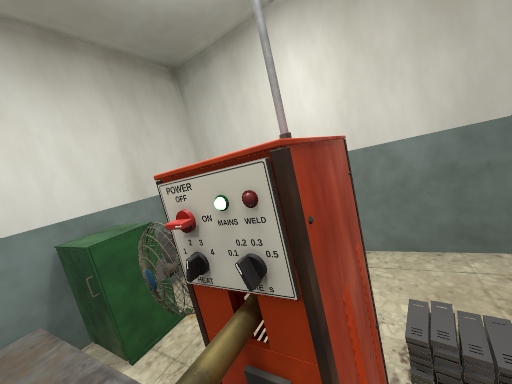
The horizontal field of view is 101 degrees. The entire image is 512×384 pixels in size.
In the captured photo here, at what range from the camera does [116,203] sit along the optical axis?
228.8cm

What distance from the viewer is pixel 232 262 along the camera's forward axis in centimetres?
32.1

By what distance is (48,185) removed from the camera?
1.851m

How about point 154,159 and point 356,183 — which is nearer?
point 356,183

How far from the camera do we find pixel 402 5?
1788 millimetres

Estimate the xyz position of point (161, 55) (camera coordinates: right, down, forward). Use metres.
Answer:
(-1.238, -1.788, 2.767)

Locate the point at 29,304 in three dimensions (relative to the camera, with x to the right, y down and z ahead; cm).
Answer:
(-178.7, 88.8, 166.7)

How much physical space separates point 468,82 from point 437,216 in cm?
115.4

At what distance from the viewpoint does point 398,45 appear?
1.860 metres

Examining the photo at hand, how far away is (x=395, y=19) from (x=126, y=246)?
2951 mm

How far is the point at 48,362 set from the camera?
864mm

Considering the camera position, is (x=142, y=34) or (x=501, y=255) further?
(x=142, y=34)

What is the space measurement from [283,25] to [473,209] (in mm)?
2577

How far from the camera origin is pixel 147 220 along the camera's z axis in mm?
2548

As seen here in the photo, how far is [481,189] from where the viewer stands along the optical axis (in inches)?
71.15

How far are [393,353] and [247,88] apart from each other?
281.7 cm

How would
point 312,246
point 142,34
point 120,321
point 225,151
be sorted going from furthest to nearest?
point 225,151 → point 142,34 → point 120,321 → point 312,246

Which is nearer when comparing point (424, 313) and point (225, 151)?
point (424, 313)

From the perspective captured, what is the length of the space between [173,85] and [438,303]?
3.709 metres

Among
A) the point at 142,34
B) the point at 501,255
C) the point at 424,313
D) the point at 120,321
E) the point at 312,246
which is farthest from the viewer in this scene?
the point at 142,34

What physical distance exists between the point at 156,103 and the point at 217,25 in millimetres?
1232

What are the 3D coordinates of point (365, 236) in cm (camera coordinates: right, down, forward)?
(122.8, 49.9, 236.9)

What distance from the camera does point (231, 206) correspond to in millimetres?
296
